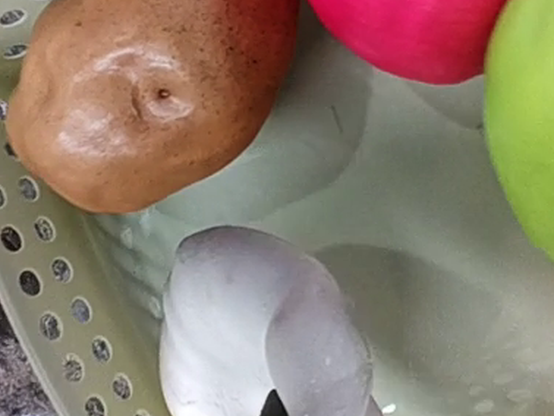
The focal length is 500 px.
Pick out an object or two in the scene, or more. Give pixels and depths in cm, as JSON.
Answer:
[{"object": "white vegetable", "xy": [246, 330], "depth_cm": 9.4}, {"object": "brown potato", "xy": [151, 66], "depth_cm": 10.1}]

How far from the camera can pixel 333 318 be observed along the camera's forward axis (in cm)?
7.9

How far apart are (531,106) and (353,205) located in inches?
3.36

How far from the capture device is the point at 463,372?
147 millimetres

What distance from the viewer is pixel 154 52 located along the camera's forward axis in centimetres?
9.9

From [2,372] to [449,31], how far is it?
13.8 cm

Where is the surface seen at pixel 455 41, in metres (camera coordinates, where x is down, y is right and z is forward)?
(-0.029, 0.032, 0.082)

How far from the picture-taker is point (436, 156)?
13.9 centimetres

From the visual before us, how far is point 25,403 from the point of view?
124mm

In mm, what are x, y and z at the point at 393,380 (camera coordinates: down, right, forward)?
(56, 37, 154)

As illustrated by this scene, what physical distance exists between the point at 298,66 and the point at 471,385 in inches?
4.51

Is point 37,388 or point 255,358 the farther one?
point 37,388

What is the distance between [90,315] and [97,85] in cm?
8.7

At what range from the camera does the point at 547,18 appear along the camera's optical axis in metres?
0.059

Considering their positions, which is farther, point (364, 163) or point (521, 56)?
point (364, 163)

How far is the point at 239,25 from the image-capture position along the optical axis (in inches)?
3.99

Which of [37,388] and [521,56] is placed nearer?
[521,56]

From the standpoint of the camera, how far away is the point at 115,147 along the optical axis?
0.360 feet
